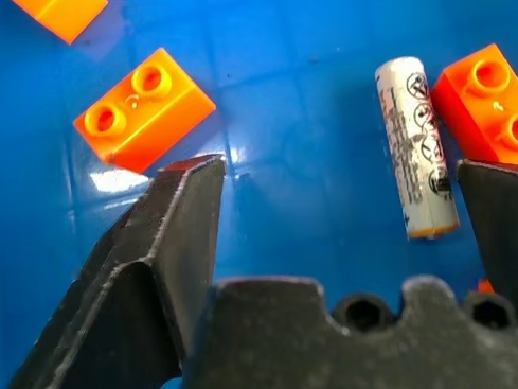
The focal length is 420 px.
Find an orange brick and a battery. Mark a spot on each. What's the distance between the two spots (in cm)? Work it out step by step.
Orange brick: pixel (497, 104), depth ≈ 10.1 cm
Battery: pixel (413, 146), depth ≈ 10.7 cm
Difference in the image plane ≈ 2.1 cm
Depth difference = 10.7 − 10.1 = 0.6 cm
Total distance = √(difference in the image plane² + depth difference²) = √(2.1² + 0.6²) = 2.2 cm
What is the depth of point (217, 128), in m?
0.124
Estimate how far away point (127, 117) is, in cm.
10.6
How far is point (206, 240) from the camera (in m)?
0.094
